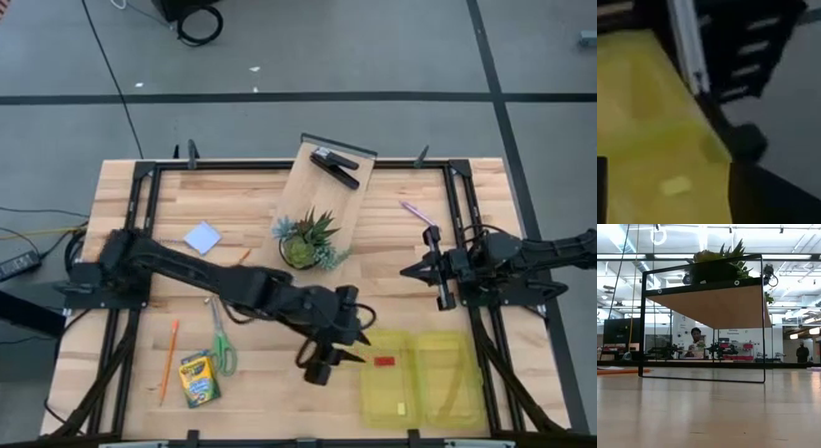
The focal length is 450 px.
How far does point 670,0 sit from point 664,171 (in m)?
0.17

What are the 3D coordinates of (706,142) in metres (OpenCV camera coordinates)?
(-0.004, 0.027, 0.405)

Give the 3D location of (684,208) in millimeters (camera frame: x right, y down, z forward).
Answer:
(-21, 77, 365)

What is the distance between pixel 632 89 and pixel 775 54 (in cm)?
26.6

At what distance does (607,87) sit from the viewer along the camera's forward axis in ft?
1.46

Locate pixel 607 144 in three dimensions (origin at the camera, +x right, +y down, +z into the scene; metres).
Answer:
(-0.092, 0.029, 0.399)

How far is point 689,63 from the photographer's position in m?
0.46

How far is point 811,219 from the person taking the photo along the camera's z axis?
7.7cm

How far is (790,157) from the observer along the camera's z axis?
4.547ft

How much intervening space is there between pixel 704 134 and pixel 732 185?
301 millimetres

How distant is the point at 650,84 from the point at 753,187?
0.37 metres

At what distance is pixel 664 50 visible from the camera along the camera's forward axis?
1.609 feet

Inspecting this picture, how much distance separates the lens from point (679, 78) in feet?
1.49

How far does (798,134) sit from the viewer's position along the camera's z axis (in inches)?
57.00

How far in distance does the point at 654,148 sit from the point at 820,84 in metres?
1.27

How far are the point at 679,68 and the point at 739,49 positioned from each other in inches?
5.82

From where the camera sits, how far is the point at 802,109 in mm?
1518

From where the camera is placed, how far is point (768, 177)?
9.6 centimetres
